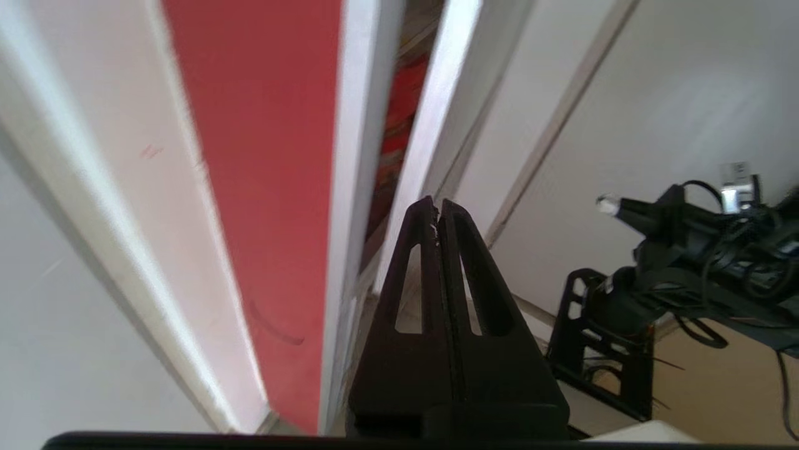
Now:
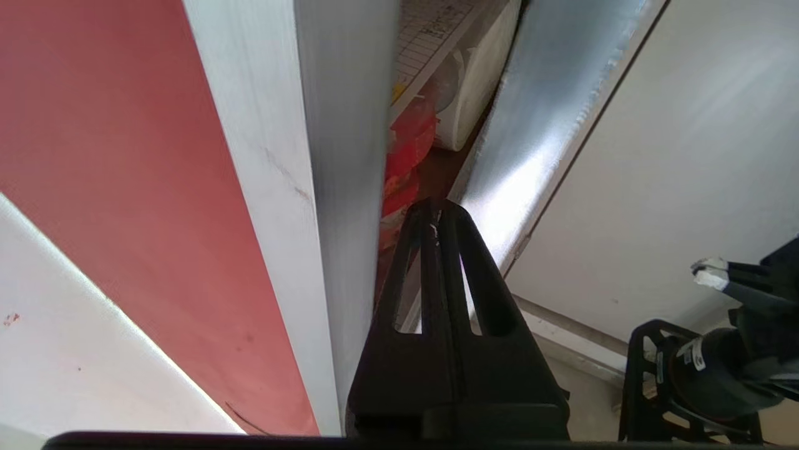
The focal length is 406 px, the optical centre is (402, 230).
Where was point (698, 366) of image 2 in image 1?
[607, 290]
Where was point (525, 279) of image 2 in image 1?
[501, 264]
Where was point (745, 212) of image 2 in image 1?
hidden
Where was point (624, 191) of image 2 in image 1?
[587, 185]
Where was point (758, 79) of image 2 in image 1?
[689, 95]
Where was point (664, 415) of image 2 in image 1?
[583, 331]
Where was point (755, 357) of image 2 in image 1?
[641, 275]
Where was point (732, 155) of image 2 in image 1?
[672, 158]
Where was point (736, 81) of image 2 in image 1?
[674, 95]
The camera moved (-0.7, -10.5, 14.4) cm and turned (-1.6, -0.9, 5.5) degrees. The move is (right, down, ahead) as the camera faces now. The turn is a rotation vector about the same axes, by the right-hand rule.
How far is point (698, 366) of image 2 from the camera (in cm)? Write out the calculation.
In image 1: (607, 290)
Lens distortion: small
Corrected for the turn = (607, 290) rotated by (1.6, 0.9, -5.5) degrees = (619, 259)
Disparity in y = 259 − 366 = -107 px
Pixels from centre = 259 − 230 = 29 px
Depth = (focal length × move down − pixels from centre × move ahead) ÷ disparity = (406 × (-10.5) − 29 × 14.4) ÷ (-107) = (-4263 − 417.6) ÷ (-107) = -4680.6 ÷ (-107) = 43.7 cm
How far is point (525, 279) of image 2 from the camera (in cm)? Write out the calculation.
In image 1: (501, 264)
Lens distortion: small
Corrected for the turn = (501, 264) rotated by (1.6, 0.9, -5.5) degrees = (510, 243)
Disparity in y = 243 − 279 = -36 px
Pixels from centre = 243 − 230 = 13 px
Depth = (focal length × move down − pixels from centre × move ahead) ÷ disparity = (406 × (-10.5) − 13 × 14.4) ÷ (-36) = (-4263 − 187.2) ÷ (-36) = -4450.2 ÷ (-36) = 123.6 cm
